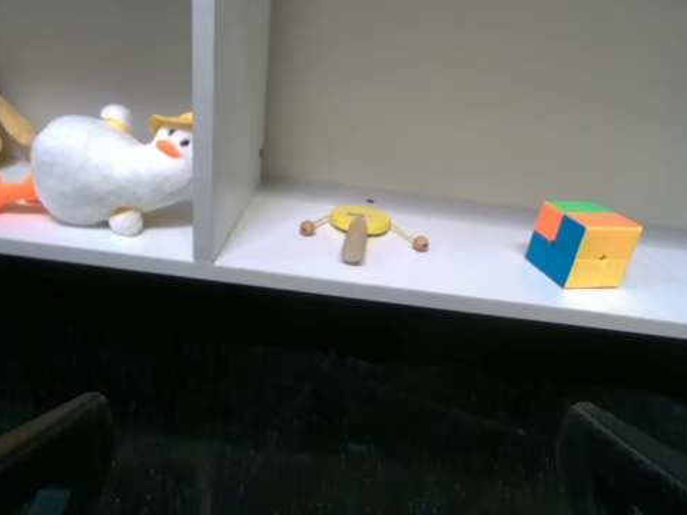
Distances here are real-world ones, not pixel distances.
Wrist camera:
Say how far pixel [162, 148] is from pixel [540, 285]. Approximately 29.2 centimeters.
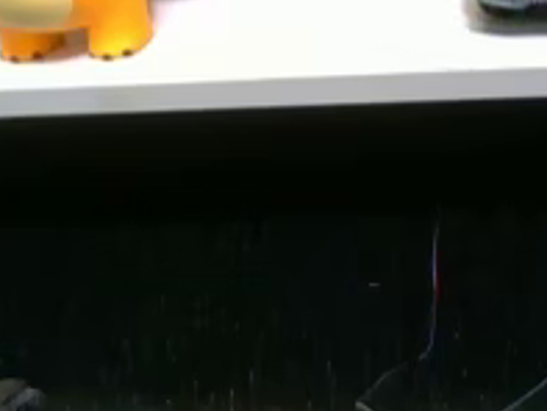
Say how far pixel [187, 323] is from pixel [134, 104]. Approximately 9.1 centimeters.
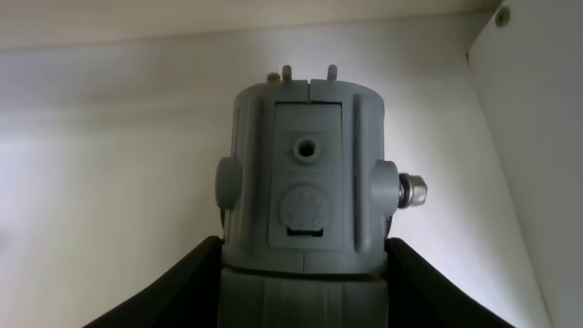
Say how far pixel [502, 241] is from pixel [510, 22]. Approximately 9.5 centimeters.
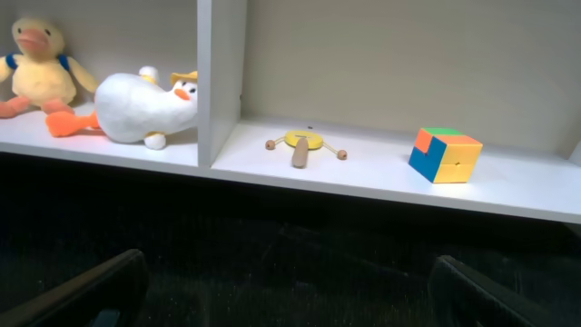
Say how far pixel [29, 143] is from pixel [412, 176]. Approximately 42.6 centimeters.
